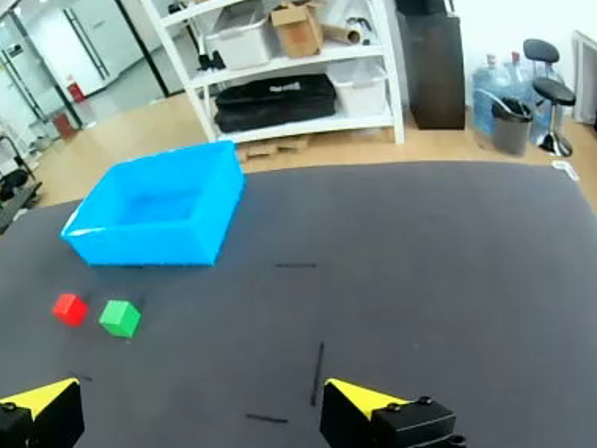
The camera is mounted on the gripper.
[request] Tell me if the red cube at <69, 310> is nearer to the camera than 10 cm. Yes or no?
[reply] No.
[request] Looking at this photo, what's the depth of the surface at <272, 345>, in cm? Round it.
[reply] Its depth is about 29 cm.
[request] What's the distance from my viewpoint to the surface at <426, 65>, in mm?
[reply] Approximately 1609 mm.
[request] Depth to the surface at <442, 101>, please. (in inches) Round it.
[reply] 68 in or so.
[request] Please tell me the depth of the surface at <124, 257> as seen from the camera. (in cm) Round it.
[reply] Roughly 39 cm from the viewpoint.
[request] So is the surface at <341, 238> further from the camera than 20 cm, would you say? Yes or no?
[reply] Yes.
